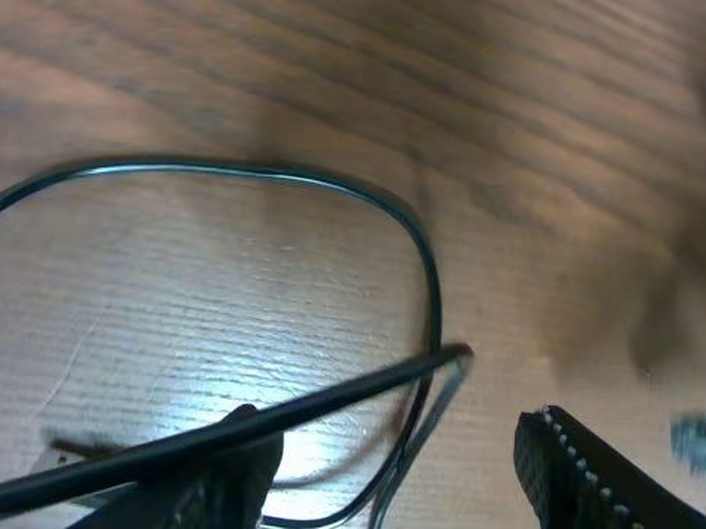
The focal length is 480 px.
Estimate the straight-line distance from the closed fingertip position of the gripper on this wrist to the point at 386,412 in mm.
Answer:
91

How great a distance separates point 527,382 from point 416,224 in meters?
0.082

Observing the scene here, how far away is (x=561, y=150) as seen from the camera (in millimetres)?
180

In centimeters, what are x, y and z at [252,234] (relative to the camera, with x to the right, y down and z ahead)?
(-3.4, -1.0, 16.7)

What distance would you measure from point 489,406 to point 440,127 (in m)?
0.112

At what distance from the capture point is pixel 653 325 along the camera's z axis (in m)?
0.197

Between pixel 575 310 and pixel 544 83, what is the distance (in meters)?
0.092

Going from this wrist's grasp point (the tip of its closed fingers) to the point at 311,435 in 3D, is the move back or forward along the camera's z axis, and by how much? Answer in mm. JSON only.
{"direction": "forward", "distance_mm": 85}

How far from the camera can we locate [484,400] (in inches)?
7.44

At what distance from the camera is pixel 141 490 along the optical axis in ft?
0.215

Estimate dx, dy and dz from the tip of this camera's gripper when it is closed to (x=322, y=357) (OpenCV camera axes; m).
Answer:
(-0.019, 0.000, 0.081)

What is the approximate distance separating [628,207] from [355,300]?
0.120 m

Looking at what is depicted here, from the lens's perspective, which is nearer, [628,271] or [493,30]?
[493,30]

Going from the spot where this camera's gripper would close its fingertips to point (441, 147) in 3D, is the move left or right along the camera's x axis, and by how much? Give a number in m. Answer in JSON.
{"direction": "right", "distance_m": 0.024}

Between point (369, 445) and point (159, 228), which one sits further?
point (369, 445)

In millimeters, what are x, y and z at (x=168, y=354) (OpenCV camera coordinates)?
(-62, 31, 168)

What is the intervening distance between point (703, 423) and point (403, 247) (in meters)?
0.128

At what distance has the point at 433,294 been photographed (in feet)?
0.589

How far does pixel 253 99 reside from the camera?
161 millimetres

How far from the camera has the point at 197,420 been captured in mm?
172

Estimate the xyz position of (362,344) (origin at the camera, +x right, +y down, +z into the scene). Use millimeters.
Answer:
(4, 30, 178)

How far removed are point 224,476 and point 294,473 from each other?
0.113 metres

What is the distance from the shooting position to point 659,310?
19.7cm

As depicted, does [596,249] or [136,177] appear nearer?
[136,177]

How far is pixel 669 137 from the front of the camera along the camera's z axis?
0.186 m
